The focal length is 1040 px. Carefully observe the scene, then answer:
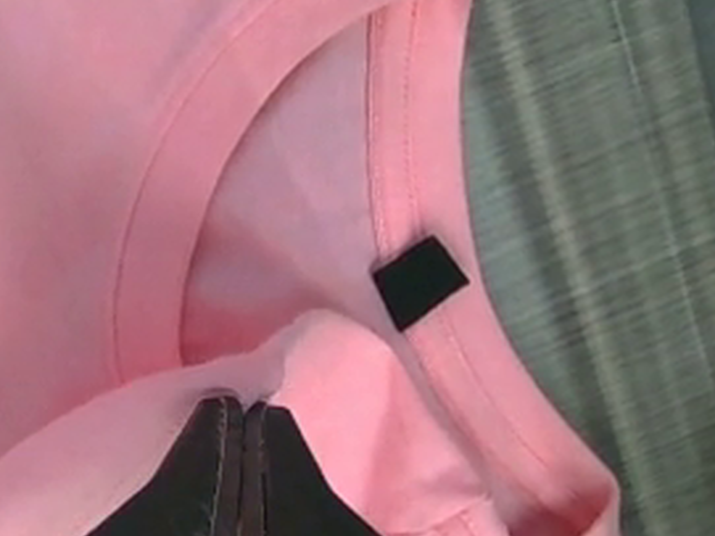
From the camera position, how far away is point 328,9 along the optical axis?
0.232 meters

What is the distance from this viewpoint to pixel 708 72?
0.258m

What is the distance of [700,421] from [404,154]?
0.368 ft

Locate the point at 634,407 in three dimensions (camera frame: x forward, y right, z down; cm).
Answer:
(28.2, 7.3, 3.7)

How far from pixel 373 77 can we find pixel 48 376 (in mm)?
107

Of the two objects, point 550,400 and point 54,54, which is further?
point 550,400

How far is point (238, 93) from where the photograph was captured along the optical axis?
23.8 cm

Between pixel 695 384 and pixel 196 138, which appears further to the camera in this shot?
pixel 695 384

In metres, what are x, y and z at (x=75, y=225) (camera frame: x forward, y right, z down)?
(0.242, -0.067, -0.010)

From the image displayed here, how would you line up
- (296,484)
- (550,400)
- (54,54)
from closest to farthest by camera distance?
1. (296,484)
2. (54,54)
3. (550,400)

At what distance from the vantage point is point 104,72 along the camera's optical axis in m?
0.233

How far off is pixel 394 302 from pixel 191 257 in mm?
51

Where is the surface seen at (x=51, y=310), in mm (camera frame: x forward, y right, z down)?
(247, -75, 10)

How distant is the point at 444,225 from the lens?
10.13 inches

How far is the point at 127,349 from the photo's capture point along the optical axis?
0.829 ft

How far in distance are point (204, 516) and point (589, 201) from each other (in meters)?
0.184

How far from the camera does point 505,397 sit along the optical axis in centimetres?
27.3

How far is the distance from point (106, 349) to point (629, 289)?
0.438 ft

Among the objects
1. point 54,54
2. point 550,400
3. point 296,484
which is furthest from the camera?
point 550,400

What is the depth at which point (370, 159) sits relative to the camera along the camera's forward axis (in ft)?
0.817

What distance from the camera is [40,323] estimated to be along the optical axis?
24.7 cm
